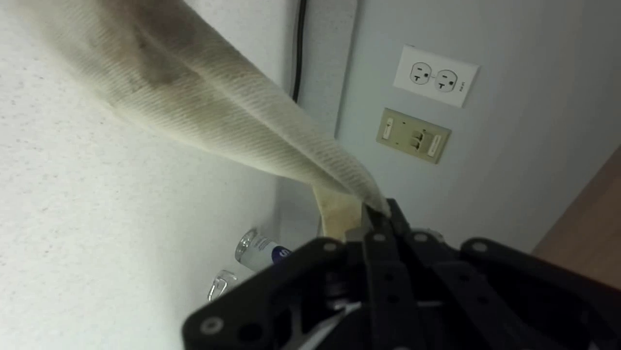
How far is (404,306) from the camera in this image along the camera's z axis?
0.282ft

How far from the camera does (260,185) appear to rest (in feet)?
2.48

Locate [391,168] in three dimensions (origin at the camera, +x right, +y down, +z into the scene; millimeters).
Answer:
(156, -13, 697)

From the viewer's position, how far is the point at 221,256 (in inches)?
28.15

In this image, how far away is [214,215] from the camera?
626 mm

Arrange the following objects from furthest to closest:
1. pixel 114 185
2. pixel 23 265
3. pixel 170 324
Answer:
pixel 170 324, pixel 114 185, pixel 23 265

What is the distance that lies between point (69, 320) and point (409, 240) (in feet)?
1.49

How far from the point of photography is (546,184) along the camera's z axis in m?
0.58

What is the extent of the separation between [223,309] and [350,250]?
52 mm

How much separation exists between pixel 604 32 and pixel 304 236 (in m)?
0.70

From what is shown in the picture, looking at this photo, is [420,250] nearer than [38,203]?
Yes

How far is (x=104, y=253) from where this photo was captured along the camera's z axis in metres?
0.43

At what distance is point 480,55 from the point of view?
532 millimetres

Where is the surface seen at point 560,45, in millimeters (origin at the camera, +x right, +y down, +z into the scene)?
(339, -177, 486)

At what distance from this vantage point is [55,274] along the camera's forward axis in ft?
1.23

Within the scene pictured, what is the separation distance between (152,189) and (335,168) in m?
0.38

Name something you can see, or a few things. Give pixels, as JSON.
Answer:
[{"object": "towel", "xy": [214, 97]}, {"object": "clear bottle", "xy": [258, 250]}]
